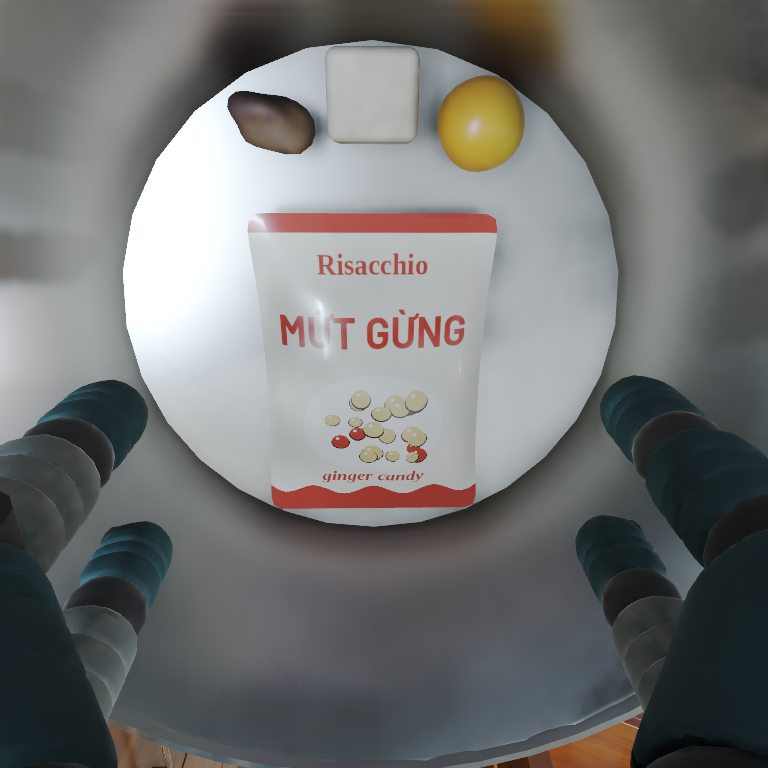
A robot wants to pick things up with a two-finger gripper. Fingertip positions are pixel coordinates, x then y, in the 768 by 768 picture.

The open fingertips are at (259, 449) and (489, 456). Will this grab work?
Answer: Yes

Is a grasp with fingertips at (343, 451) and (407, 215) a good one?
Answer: No

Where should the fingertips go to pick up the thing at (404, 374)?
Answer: [[248, 369], [496, 371]]

